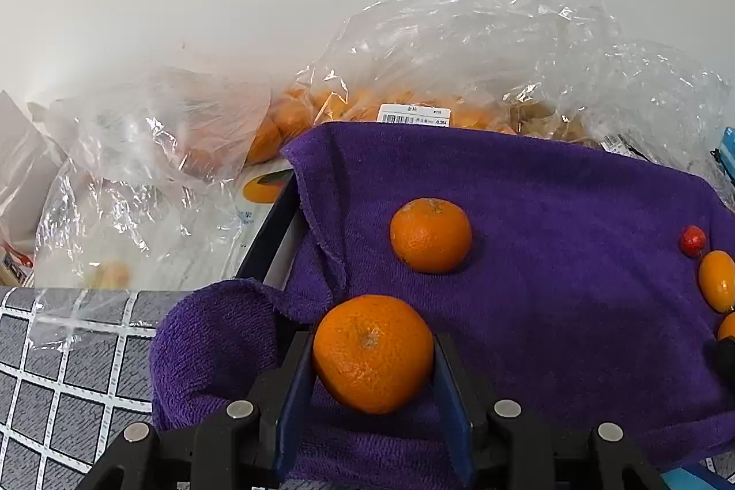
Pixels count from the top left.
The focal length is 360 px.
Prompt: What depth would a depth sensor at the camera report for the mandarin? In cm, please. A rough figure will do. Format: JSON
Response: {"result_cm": 10}

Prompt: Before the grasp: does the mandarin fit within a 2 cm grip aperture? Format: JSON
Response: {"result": false}

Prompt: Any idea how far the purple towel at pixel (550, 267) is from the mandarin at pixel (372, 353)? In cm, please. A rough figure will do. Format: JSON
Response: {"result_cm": 13}

